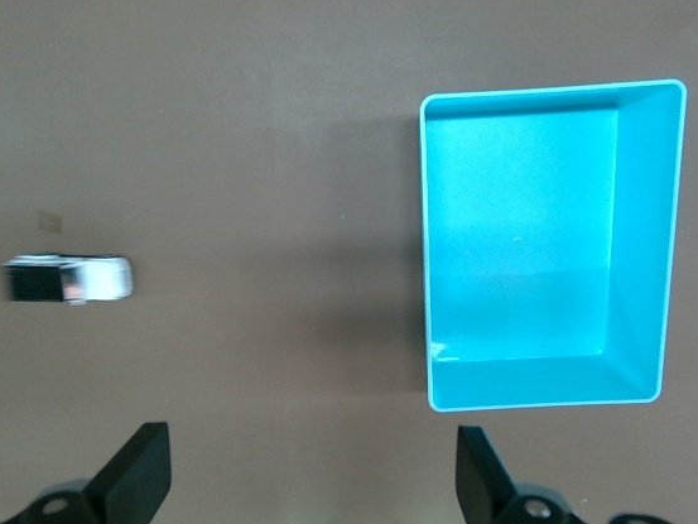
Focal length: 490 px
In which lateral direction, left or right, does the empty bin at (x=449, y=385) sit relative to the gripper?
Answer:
Right
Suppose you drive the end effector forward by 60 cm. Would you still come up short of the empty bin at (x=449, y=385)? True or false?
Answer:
False
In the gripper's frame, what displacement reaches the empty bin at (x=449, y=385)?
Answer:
Right 12.6 cm, down 12.4 cm, forward 36.9 cm
